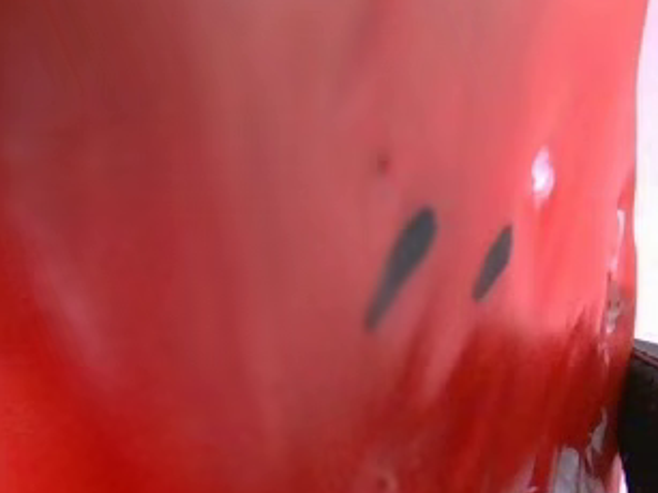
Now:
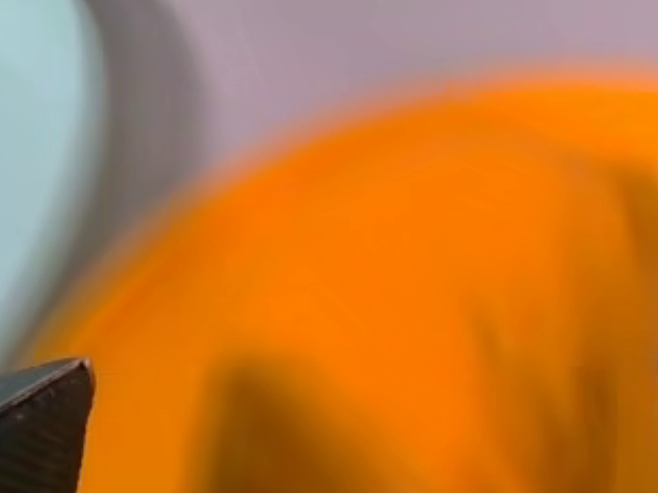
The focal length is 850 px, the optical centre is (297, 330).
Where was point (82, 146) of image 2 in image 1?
out of view
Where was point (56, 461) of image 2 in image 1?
on the gripper
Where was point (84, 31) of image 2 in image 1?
out of view
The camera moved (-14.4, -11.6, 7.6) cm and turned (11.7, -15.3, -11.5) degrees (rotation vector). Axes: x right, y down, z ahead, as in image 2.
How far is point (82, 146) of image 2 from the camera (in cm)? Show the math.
Same point in image 1: out of view, so can't triangulate
Estimated depth ≈ 20.1 cm
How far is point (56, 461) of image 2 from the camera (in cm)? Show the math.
Same point in image 1: it moves with the camera, so can't triangulate
Estimated depth ≈ 9.0 cm
